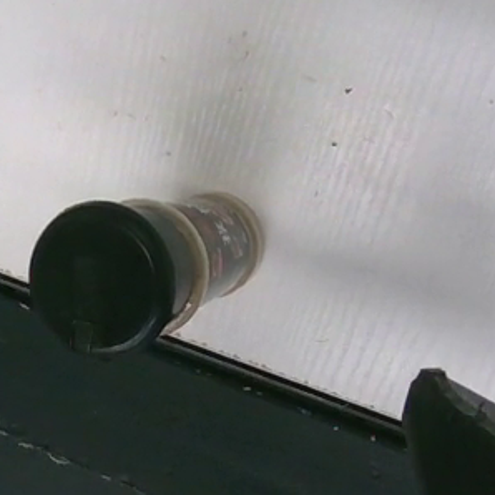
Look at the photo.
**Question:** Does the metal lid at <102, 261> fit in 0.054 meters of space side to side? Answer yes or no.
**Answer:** yes

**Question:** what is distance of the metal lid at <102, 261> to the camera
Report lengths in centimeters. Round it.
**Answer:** Its depth is about 18 centimeters.

